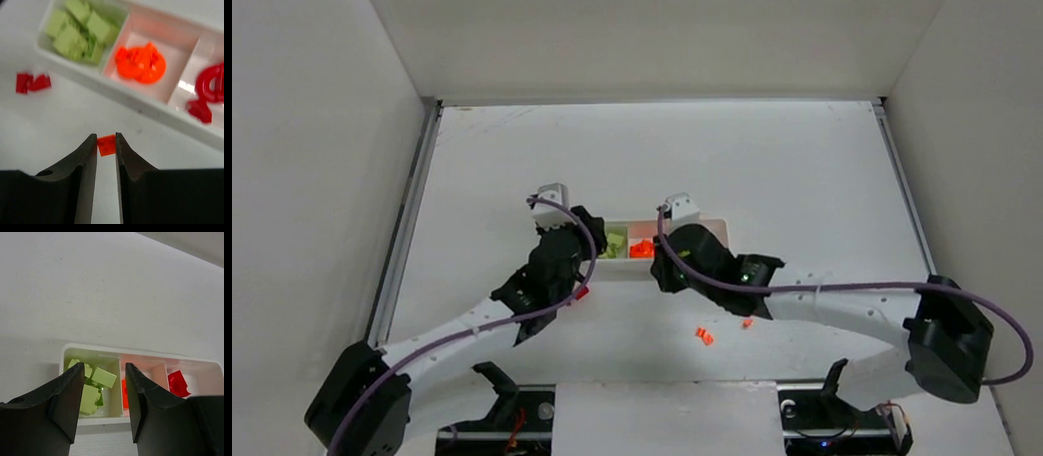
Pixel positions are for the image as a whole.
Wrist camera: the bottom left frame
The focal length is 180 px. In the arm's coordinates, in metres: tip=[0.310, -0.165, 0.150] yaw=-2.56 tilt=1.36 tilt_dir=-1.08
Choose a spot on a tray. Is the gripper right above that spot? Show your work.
Tray: pixel (150, 356)
Where the gripper would land: (73, 397)
Offset right in the image ≈ 0.102 m
Offset up in the image ≈ 0.059 m
Image right, in the arm's axes = (cos(yaw), sin(yaw)) = (cos(-2.56), sin(-2.56)) = (-0.836, -0.549)
Image up, in the arm's axes = (-sin(yaw), cos(yaw)) = (0.549, -0.836)
Move = offset right × image right + offset up × image up = 0.102 × (-0.836, -0.549) + 0.059 × (0.549, -0.836) = (-0.053, -0.105) m
Target = tip + move = (0.310, -0.165) + (-0.053, -0.105) = (0.257, -0.270) m
Distance to move = √((-0.053)² + (-0.105)²) = 0.118 m
Lined up (within 0.02 m)? 0.118 ≥ 0.02, so no
